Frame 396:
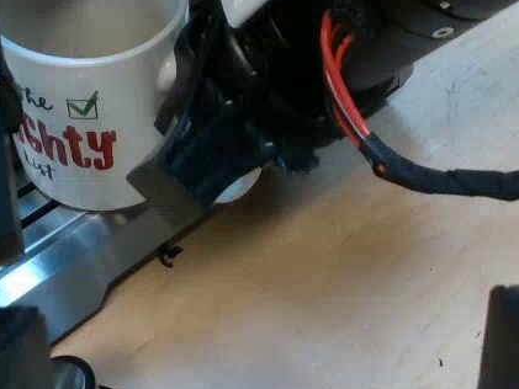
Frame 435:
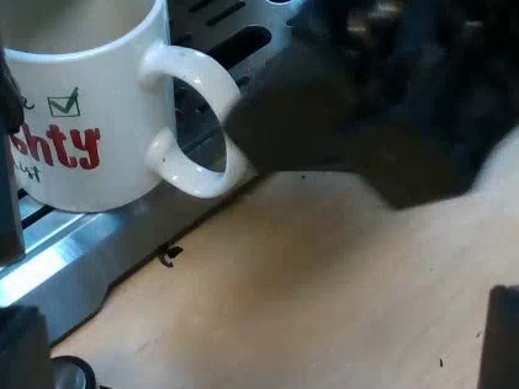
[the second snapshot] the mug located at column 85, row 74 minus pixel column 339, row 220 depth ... -140 mm.
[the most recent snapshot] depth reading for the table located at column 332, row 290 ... 387 mm.
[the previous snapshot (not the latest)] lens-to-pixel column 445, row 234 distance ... 411 mm.
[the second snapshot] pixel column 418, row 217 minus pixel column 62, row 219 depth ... 77 mm.
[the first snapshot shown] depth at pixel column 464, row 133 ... 459 mm.
